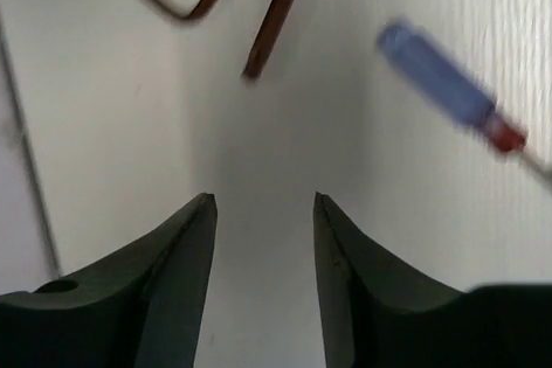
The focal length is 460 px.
Is the brown L-shaped hex key at x=257, y=49 on the gripper's line, within 0.8 inches?
=> Yep
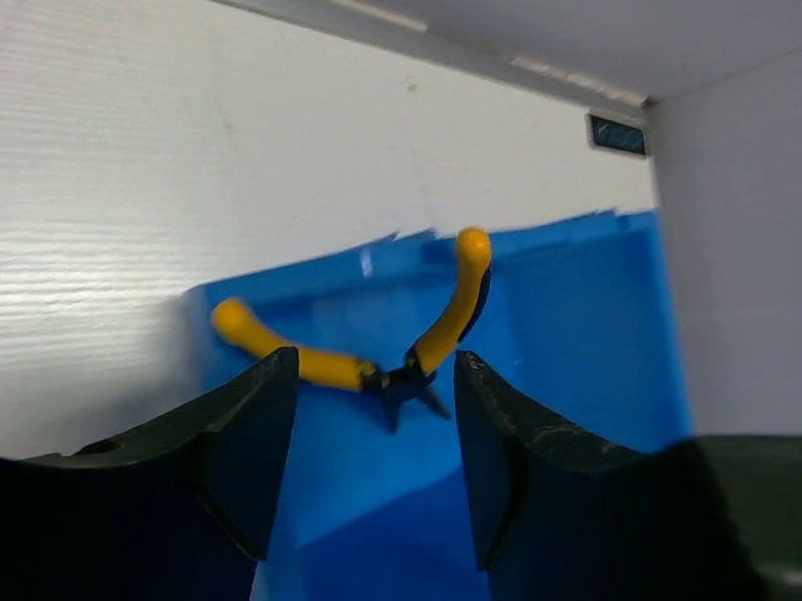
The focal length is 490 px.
Is the pliers at x=323, y=368 on the gripper's line, within 1 inch?
=> Nope
